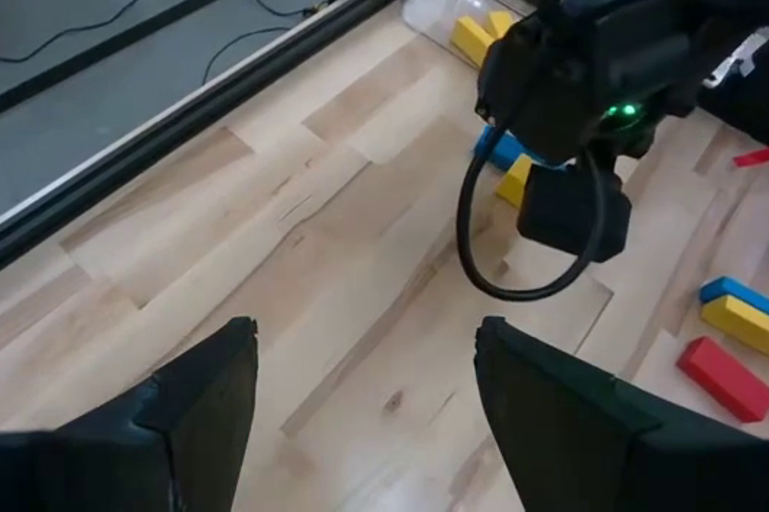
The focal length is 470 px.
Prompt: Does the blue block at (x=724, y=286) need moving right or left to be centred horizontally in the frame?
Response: left

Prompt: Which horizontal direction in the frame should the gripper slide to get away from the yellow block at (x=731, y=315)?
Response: left

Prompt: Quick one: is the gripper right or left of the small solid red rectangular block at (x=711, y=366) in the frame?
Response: left

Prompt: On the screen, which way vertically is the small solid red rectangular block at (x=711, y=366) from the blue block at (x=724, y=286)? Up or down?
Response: down

